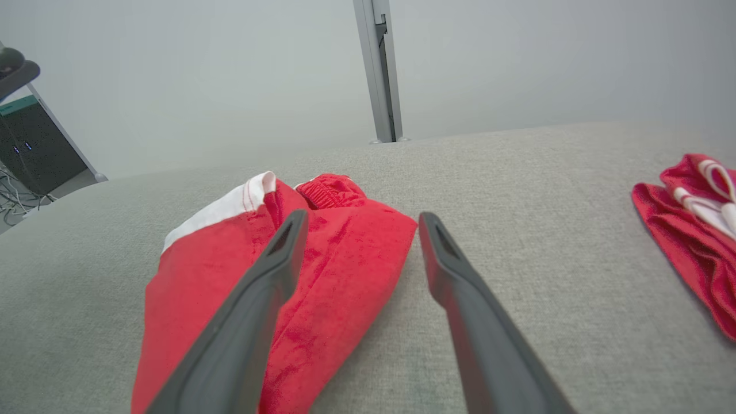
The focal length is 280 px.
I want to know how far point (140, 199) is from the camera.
Its depth is about 15 in.
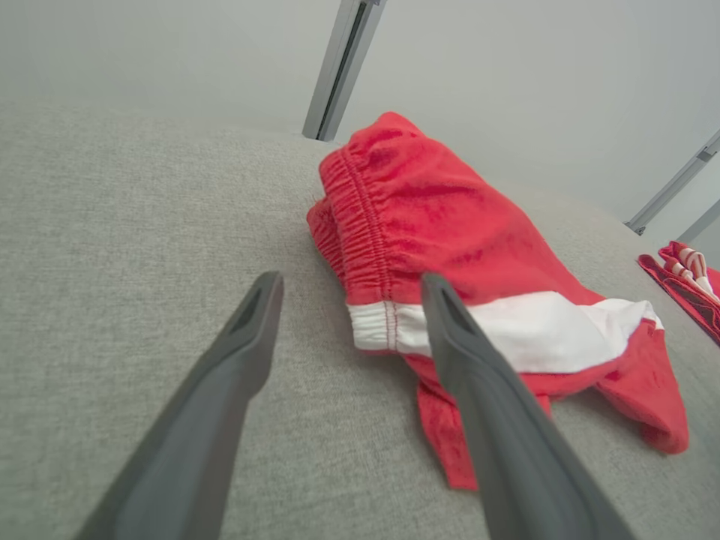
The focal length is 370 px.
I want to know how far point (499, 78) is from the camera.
Its depth is about 27 in.
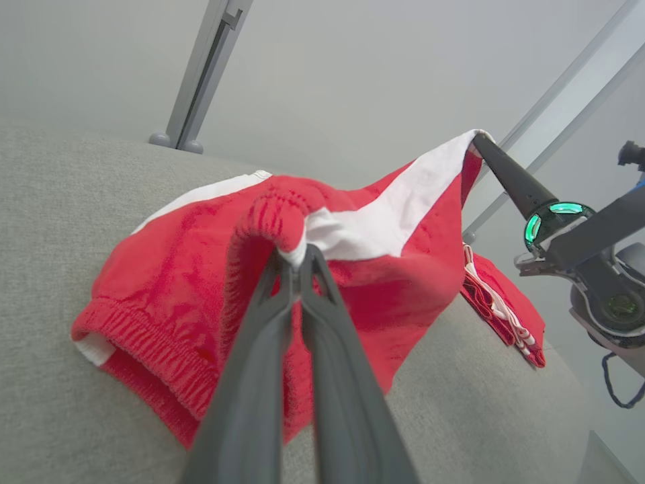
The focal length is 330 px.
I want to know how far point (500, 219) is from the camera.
Its depth is about 50 in.
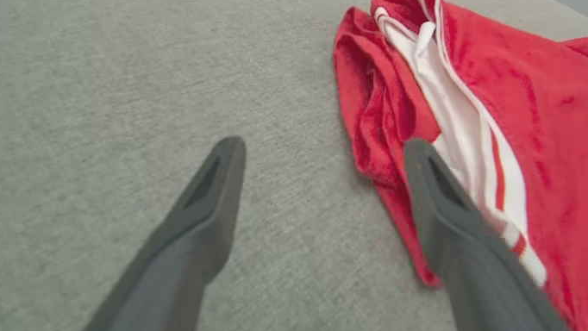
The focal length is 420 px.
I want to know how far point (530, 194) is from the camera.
Its depth is about 6 in.
